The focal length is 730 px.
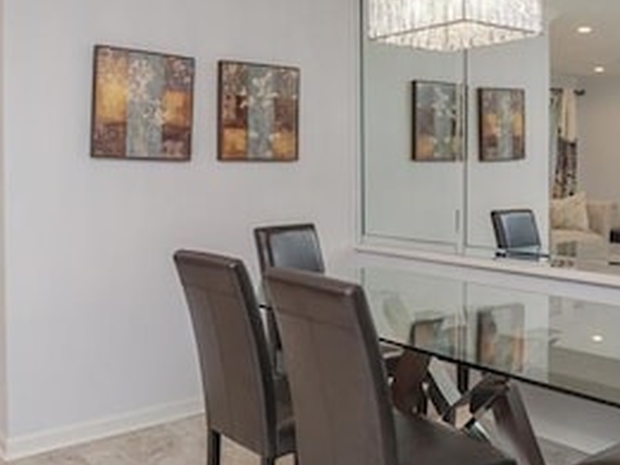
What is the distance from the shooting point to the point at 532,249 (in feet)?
11.7

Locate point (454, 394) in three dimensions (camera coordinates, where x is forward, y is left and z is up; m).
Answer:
(3.87, -0.73, -0.81)

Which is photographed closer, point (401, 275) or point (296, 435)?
point (296, 435)

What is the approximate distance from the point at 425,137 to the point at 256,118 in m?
0.97

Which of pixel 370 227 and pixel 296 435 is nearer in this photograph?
pixel 296 435

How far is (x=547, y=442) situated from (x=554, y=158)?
1307mm

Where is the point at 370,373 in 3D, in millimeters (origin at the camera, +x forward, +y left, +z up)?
(1812, -143, -332)

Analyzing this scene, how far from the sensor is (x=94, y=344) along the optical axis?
3438mm

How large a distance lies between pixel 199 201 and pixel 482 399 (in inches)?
72.7

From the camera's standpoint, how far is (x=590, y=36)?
341 cm

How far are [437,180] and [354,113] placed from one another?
0.68m

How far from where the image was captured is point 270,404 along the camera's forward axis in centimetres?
232

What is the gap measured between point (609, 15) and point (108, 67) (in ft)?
7.66

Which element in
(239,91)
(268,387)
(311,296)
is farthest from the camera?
(239,91)

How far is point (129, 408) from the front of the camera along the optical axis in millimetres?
3581

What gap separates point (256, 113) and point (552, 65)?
1.51 metres

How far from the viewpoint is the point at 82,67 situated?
3257 millimetres

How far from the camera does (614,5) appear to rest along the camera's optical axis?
3.36 metres

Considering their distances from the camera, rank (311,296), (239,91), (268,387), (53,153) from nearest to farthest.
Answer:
(311,296) < (268,387) < (53,153) < (239,91)

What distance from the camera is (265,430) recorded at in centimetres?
233

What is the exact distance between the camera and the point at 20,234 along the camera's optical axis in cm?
316

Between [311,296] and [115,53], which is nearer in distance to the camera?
[311,296]

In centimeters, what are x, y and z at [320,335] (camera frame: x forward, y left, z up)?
(189, -2, -25)
